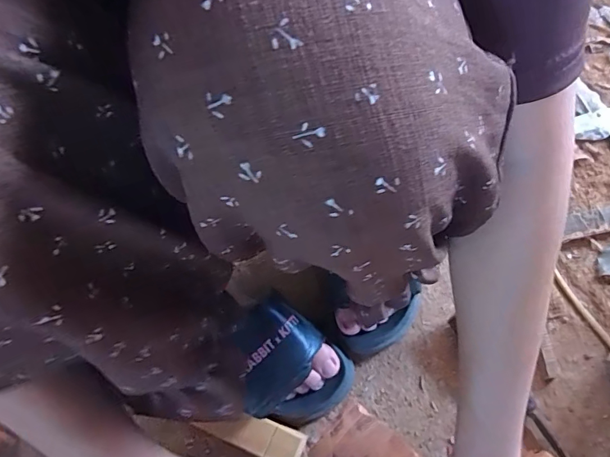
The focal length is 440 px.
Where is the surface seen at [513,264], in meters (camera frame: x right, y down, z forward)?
(0.120, 0.021, 0.239)

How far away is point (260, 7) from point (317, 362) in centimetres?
42.6

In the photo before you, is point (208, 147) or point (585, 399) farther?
point (585, 399)

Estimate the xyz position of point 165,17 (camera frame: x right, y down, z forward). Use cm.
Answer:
(-3.3, -5.1, 11.1)

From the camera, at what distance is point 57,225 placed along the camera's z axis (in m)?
0.14

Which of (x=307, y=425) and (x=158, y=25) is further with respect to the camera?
(x=307, y=425)

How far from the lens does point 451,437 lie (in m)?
0.46

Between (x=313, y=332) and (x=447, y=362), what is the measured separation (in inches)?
6.37

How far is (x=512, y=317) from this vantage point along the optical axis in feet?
0.83

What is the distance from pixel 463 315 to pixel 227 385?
15.7cm

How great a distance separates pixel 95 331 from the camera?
0.531 ft

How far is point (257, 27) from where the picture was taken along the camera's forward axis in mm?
100

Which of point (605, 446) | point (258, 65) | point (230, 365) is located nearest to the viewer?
point (258, 65)

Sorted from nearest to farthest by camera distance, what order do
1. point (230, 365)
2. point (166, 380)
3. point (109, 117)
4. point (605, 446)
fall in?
point (109, 117) < point (166, 380) < point (230, 365) < point (605, 446)

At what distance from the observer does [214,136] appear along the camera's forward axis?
0.11 metres

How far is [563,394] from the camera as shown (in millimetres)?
456

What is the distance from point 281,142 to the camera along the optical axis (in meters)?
0.11

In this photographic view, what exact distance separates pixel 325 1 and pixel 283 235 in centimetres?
6.3

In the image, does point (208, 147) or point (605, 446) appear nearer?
point (208, 147)

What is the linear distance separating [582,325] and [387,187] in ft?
1.62

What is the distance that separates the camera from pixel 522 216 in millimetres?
226

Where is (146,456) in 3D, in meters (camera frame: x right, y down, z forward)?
(-0.087, 0.129, 0.269)
